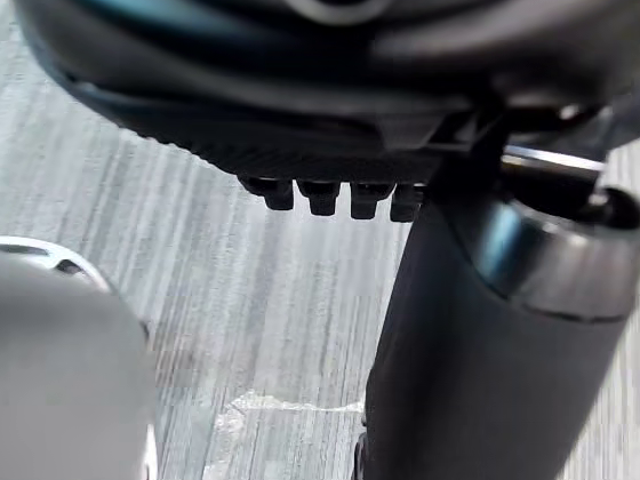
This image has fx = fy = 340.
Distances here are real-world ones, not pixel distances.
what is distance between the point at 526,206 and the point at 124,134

589mm

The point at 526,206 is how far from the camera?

43mm

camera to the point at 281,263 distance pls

563mm

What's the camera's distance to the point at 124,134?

525mm

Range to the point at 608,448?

566mm

